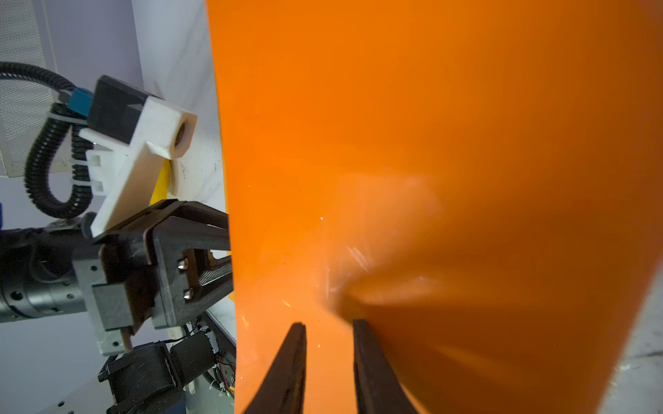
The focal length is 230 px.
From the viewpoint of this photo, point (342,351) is 0.104 metres away.
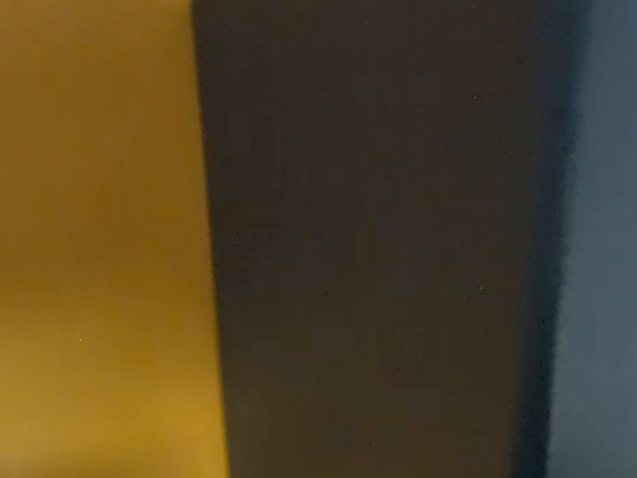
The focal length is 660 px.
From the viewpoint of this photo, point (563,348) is 0.056 metres away.
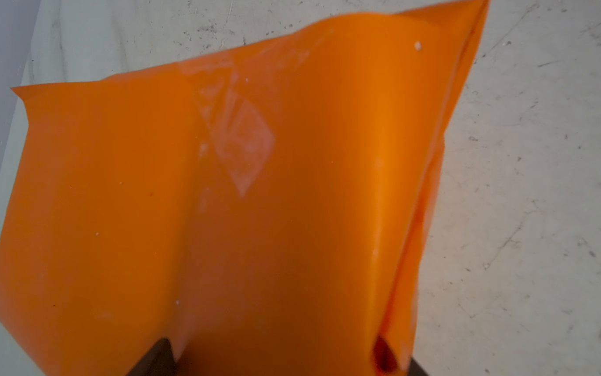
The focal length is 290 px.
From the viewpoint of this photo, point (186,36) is 0.226 metres away.
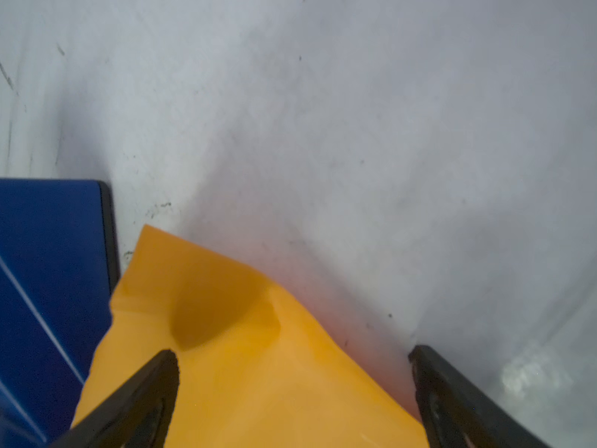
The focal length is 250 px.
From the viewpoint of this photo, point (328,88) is 0.100 metres away.
